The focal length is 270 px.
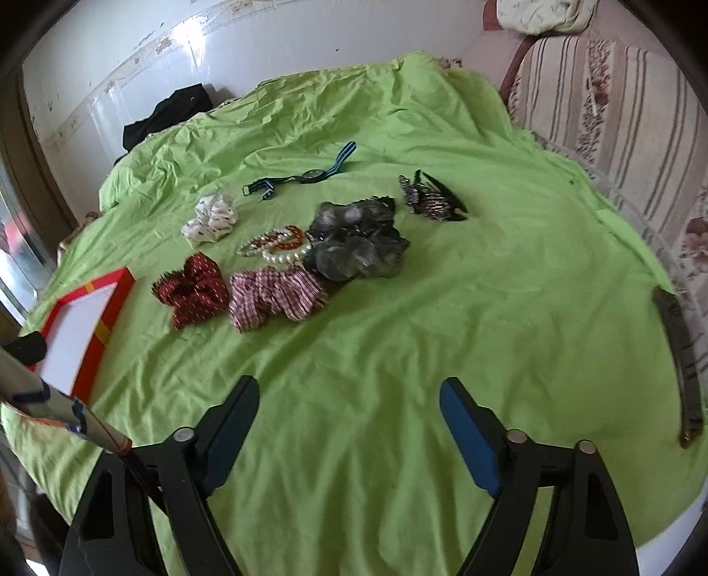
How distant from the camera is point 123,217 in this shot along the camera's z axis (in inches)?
18.58

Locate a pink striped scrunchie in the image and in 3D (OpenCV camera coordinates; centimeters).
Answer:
(277, 297), at (-6.0, -0.7, 21.8)

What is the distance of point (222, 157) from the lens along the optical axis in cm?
48.7

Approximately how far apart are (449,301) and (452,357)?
53mm

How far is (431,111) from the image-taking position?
380 mm

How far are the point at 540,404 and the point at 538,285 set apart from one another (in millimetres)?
116

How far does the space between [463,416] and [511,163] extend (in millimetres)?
417

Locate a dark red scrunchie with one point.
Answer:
[192, 294]

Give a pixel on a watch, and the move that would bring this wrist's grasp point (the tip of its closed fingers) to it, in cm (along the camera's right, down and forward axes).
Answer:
(309, 175), offset (-7.2, -26.7, 31.0)

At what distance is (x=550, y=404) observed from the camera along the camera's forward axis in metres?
0.139

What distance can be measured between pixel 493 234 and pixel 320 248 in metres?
0.187

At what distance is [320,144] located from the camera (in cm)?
47.3

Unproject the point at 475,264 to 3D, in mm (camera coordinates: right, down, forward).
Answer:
(119, -39, 236)

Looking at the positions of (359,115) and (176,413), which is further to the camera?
(359,115)

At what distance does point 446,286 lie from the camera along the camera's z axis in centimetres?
22.6

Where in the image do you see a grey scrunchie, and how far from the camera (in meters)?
(358, 244), 0.219 meters

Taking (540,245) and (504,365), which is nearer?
(504,365)

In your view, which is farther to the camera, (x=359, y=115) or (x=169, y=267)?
(x=359, y=115)

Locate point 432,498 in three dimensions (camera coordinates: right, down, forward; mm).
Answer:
(47, 109, 120)

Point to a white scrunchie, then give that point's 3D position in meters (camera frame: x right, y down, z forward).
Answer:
(210,219), at (-0.204, -0.127, 0.347)

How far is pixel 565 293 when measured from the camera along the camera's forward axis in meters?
0.193

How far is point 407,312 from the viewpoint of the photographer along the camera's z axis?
21.7 cm

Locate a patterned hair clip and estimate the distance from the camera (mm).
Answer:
(431, 202), 288 mm
